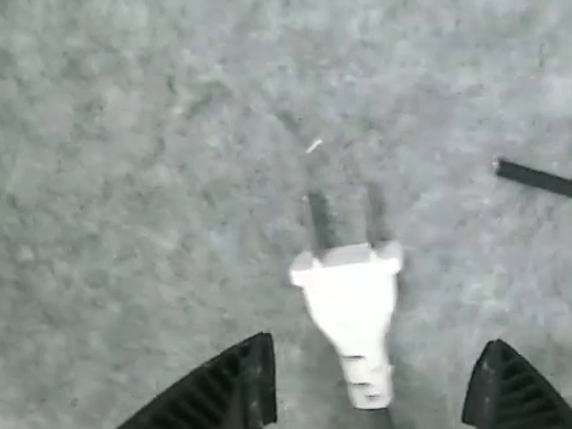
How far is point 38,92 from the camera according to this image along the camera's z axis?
0.13 meters

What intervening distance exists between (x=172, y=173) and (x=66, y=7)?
1.54 inches

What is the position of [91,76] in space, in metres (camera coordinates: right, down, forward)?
(-0.041, -0.029, 0.131)

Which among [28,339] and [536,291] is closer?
[536,291]

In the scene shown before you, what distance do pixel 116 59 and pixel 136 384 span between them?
0.277 ft

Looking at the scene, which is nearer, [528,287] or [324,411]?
[528,287]

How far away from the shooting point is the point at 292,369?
155 mm

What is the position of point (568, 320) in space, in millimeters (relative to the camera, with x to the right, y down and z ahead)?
(67, 25, 139)

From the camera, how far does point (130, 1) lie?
125 mm

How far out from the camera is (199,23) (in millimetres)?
125

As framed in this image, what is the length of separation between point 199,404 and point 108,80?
71 millimetres

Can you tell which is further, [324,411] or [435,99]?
[324,411]

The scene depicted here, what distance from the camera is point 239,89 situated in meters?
0.13

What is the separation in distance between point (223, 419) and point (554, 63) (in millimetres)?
92

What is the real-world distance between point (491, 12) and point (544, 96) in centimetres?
2.0

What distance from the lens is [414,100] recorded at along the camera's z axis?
0.409ft

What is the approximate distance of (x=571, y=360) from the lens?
143mm

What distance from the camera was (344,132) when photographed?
12.9 cm

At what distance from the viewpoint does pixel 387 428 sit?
15.8 centimetres

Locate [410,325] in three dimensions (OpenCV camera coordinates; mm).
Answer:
(31, 27, 145)
